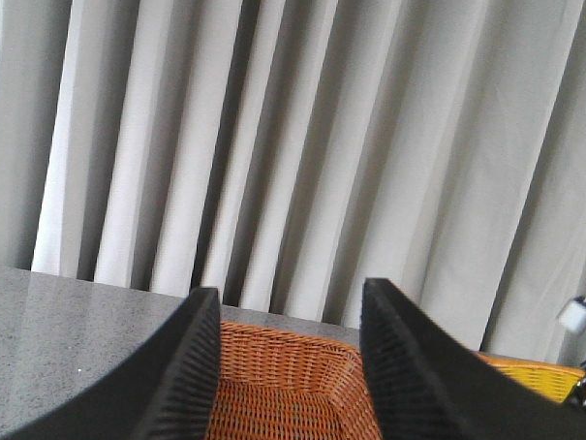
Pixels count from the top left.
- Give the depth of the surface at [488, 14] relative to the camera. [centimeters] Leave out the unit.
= 70.7
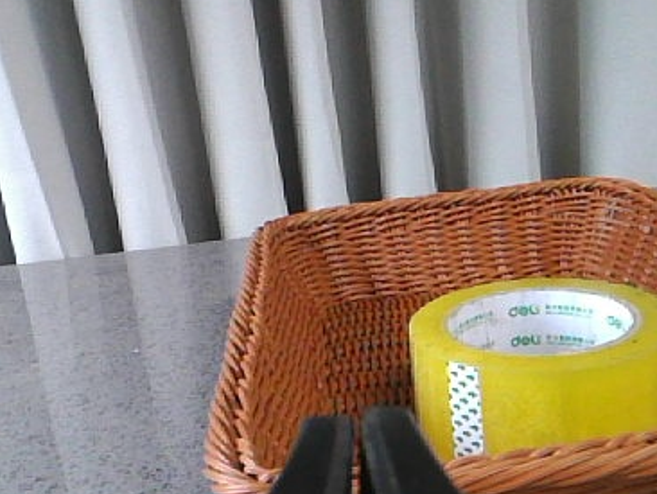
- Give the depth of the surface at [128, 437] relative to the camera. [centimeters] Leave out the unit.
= 44.2
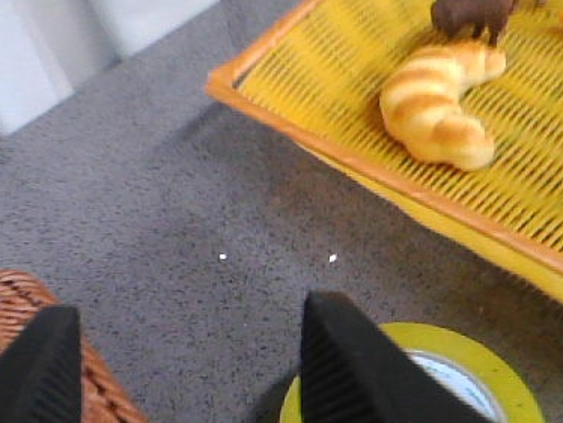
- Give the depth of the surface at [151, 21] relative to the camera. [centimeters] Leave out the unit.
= 62.8
